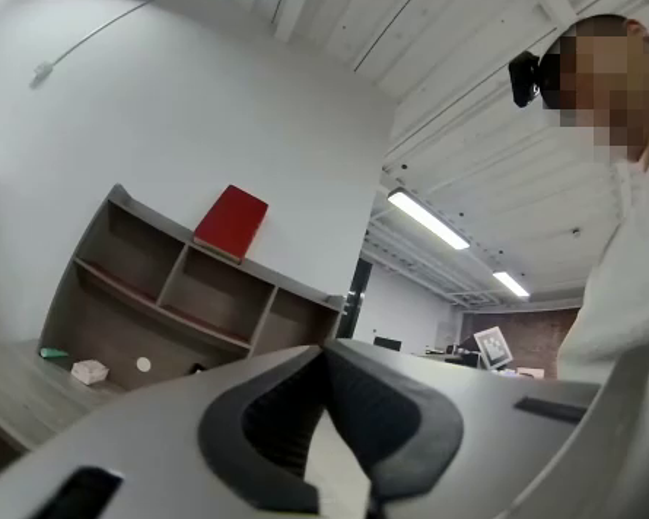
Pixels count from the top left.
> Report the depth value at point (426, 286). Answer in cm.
Roughly 424.3 centimetres.
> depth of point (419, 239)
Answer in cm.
Roughly 307.3 centimetres.
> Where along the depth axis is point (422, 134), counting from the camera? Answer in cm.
Roughly 159.3 centimetres.
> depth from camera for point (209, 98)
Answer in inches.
Roughly 30.4 inches.
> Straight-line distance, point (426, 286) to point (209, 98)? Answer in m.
Roughly 4.504 metres.
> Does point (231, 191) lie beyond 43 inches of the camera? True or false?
False.
